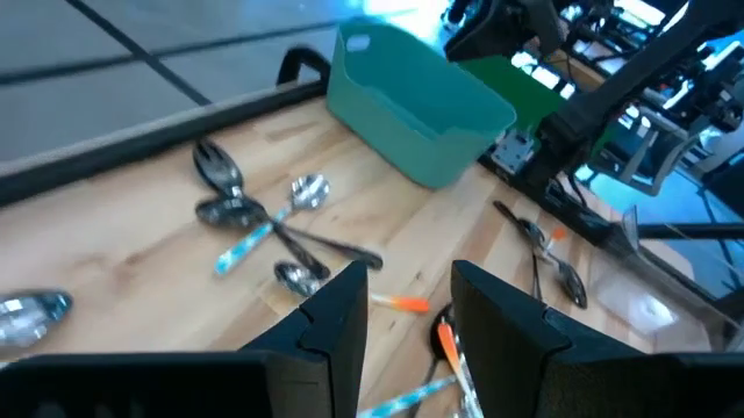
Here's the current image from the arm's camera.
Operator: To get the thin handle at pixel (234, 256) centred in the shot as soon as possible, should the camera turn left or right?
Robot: Left.
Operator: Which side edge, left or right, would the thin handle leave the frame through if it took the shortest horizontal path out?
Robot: Left.
